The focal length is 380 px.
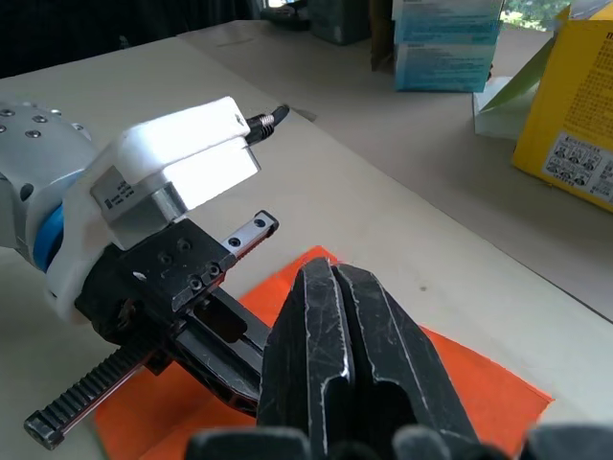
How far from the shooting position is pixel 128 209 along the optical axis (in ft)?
0.35

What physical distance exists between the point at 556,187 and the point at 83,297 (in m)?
0.31

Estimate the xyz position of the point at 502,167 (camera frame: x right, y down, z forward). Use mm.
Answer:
(160, -49, 303)

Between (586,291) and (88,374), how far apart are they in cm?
25.5

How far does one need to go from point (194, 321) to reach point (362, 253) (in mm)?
127

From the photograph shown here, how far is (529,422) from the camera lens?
16.3cm

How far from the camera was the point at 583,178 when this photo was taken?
258mm

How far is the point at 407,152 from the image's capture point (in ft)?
1.07

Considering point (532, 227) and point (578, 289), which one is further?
point (532, 227)

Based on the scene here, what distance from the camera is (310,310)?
6.8 cm

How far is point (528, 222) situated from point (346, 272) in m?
0.23

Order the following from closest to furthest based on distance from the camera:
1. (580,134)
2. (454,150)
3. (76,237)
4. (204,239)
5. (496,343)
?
(76,237) < (204,239) < (496,343) < (580,134) < (454,150)

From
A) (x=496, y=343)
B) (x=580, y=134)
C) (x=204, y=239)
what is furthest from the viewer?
(x=580, y=134)

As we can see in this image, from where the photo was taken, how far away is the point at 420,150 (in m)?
0.33

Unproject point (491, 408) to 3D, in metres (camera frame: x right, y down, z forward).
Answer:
(0.085, 0.083, 0.169)

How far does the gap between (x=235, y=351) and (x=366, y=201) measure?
0.560 feet

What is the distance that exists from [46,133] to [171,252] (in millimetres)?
84

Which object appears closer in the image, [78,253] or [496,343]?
[78,253]

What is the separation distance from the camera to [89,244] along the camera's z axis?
4.92 inches

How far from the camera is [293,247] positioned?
0.25 metres

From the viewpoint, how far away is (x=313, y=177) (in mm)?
309

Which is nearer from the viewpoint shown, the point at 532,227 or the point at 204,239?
the point at 204,239

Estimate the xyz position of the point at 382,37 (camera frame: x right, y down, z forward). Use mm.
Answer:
(89, -223, 436)
